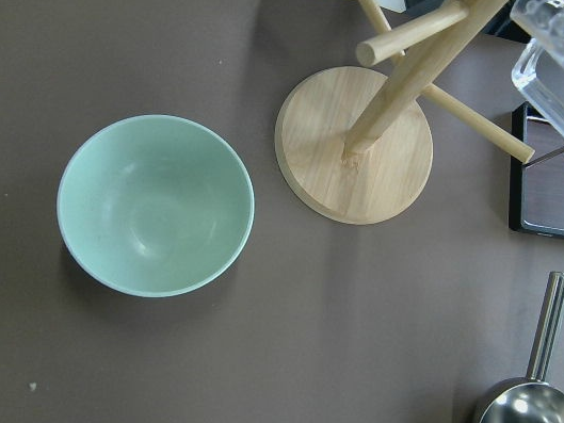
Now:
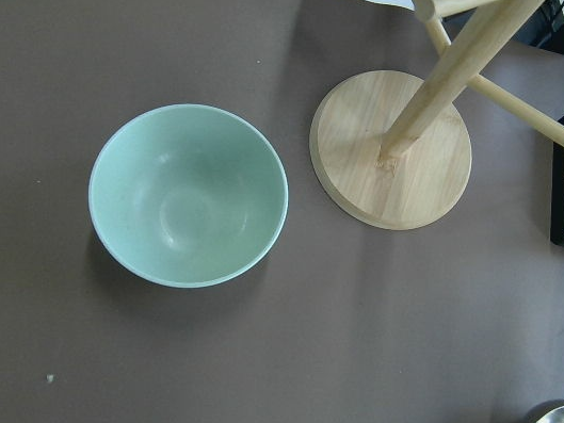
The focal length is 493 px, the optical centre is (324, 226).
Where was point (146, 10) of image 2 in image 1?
[103, 12]
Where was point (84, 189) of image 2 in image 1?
[53, 201]
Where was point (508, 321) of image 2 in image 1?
[468, 306]
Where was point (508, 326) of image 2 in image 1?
[468, 311]
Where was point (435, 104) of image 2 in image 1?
[392, 110]
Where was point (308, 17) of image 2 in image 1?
[268, 14]
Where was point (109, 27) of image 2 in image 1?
[66, 32]
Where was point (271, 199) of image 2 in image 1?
[238, 205]
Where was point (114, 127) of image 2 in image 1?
[79, 136]
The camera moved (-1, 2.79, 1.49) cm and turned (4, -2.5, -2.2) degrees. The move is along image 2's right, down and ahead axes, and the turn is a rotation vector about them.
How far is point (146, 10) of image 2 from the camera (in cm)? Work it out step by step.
Same point in image 1: (103, 12)
Lens distortion: small
Corrected for the turn = (103, 12) rotated by (-4, 2.5, 2.2) degrees = (141, 48)
Disparity in y = 48 − 10 = 38 px
Pixels from centre = 48 − 226 = -178 px
Depth = (focal length × move down − pixels from centre × move ahead) / disparity = (493 × 2.79 − (-178) × 1.49) / 38 = (1375.47 − (-265.22)) / 38 = 1640.69 / 38 = 43.2 cm
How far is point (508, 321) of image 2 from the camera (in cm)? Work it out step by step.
Same point in image 1: (468, 306)
Lens distortion: small
Corrected for the turn = (468, 306) rotated by (-4, 2.5, 2.2) degrees = (490, 349)
Disparity in y = 349 − 321 = 28 px
Pixels from centre = 349 − 226 = 123 px
Depth = (focal length × move down − pixels from centre × move ahead) / disparity = (493 × 2.79 − 123 × 1.49) / 28 = (1375.47 − 183.27) / 28 = 1192.2 / 28 = 42.6 cm
